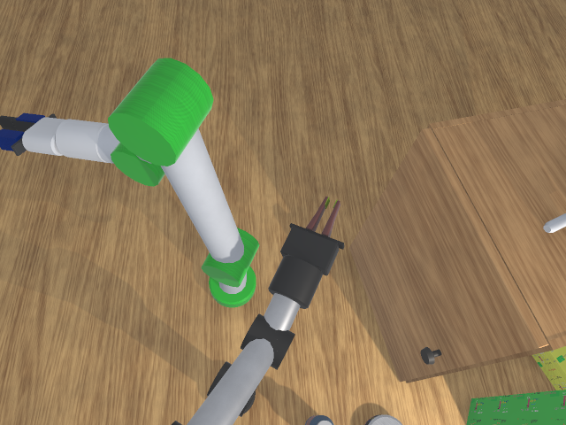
Prompt: How far is the point at 410,8 beyond the point at 561,379 as seen from the camera in cm? No need to be exact. Don't use digits.
Response: Fifty-eight centimetres.

Prompt: How far is the point at 222,127 beyond the point at 474,419 as seen from the camera in cm? No need to be exact. Don't use digits.
Response: Thirty-one centimetres.

Prompt: How far is the point at 241,68 beyond the point at 455,299 as seen from the camera in cm? No need to be exact. Don't use digits.
Response: Sixty-four centimetres.

Prompt: What's the z-distance of the point at 326,160 from the camera in cm? No need to be exact. Don't use digits.
Response: One hundred ten centimetres.

